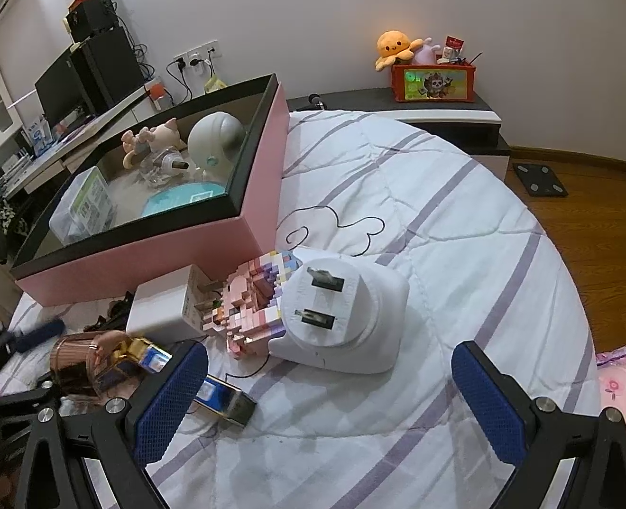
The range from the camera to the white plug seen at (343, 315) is 95 mm.
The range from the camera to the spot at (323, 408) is 114 mm.
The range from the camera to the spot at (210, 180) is 187 mm.
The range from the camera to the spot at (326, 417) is 111 mm.
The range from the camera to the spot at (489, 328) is 117 mm.
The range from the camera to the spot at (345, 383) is 119 mm.
